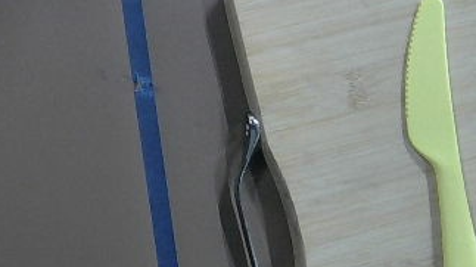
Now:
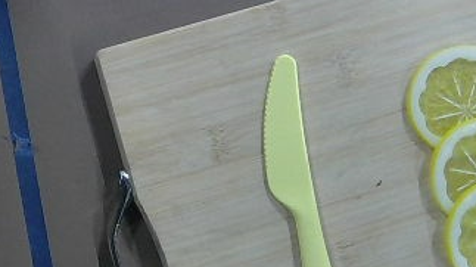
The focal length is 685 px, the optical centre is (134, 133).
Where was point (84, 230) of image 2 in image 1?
[206, 177]
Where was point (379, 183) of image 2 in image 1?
out of view
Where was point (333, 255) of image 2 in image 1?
[473, 213]
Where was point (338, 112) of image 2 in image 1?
out of view
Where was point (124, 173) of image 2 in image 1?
[252, 117]
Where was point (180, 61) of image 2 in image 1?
out of view
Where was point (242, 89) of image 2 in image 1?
[383, 31]
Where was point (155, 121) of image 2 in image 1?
[288, 63]
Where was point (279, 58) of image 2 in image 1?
out of view
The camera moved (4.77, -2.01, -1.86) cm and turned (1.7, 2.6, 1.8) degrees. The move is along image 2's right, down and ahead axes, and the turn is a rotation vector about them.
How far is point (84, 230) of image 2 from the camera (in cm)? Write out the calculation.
Same point in image 1: (206, 177)
Lens distortion: small
Without the rotation = (206, 177) rotated by (-1.7, -2.6, -1.8) degrees = (176, 195)
Disparity in x = 176 - 84 = 92 px
Pixels from centre = 176 - 134 = 42 px
Depth = (focal length * move right - pixels from centre * move ahead) / disparity = (685 * 4.77 - 42 * (-1.86)) / 92 = (3267.45 - (-78.12)) / 92 = 3345.57 / 92 = 36.4 cm
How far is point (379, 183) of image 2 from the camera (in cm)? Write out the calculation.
Same point in image 1: out of view, so can't triangulate
Estimated depth: about 36.2 cm
